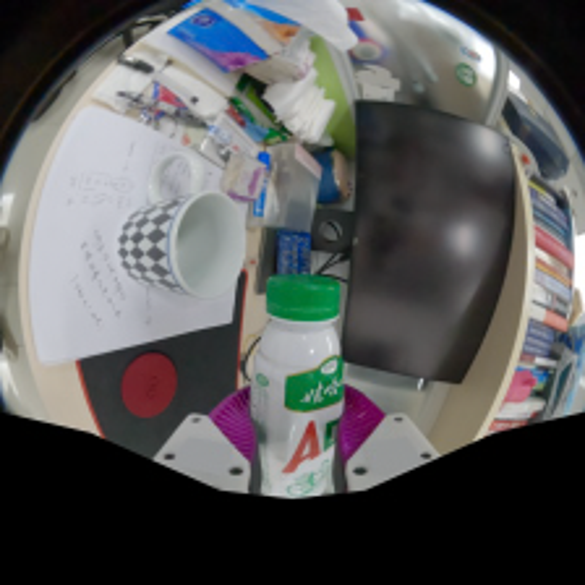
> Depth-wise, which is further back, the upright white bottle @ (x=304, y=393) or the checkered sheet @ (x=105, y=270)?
the checkered sheet
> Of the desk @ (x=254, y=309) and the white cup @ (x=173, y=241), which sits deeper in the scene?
the desk
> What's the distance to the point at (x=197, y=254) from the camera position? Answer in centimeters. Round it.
20 cm
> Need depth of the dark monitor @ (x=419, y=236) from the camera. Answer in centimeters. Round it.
35 cm
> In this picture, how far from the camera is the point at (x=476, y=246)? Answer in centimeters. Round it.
30 cm
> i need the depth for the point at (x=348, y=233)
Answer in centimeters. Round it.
47 cm
